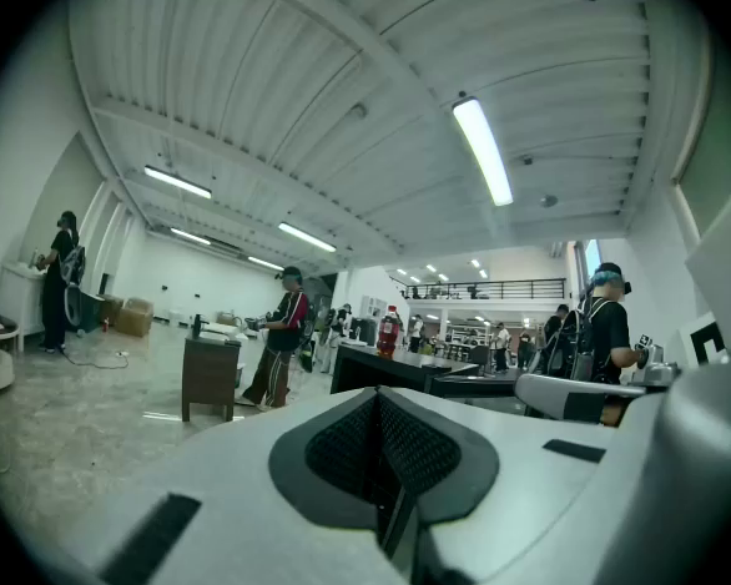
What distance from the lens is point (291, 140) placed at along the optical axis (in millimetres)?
1636

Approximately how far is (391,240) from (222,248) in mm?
4325

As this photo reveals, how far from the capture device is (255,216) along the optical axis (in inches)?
133.71

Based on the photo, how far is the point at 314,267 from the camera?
5.145 metres

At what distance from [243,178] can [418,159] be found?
2.453 metres

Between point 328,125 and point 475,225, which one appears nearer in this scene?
point 328,125

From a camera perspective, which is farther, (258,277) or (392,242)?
(258,277)

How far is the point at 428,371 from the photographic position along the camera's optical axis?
0.379m

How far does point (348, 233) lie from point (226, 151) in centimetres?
243.9

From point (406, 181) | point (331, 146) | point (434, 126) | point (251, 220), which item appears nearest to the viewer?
point (434, 126)

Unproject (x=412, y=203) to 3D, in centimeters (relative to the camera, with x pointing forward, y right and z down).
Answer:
(245.5, 65.3, -124.5)

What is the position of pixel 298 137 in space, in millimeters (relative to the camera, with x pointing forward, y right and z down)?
(1599, -706, -1633)

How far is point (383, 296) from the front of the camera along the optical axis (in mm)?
5130

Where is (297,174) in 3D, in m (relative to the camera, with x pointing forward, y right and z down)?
(2.170, -0.897, -1.565)

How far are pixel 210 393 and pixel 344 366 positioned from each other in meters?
1.547

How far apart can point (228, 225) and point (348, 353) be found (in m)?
4.826

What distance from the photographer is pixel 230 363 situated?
1.381 m

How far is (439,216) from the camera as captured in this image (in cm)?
258.7

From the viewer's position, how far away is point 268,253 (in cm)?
487.6

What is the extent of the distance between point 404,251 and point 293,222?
2.306m

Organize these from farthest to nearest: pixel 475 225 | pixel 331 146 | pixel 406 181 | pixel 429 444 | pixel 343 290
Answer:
1. pixel 343 290
2. pixel 475 225
3. pixel 406 181
4. pixel 331 146
5. pixel 429 444

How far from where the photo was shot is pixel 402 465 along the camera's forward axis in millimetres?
70

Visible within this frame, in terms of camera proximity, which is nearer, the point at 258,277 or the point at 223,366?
the point at 223,366
